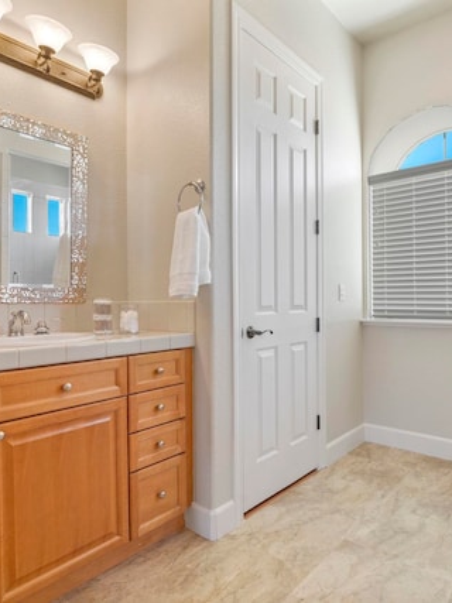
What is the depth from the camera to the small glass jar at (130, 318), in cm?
200.6
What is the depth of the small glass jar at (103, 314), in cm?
200.0
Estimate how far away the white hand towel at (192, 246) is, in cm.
185.9
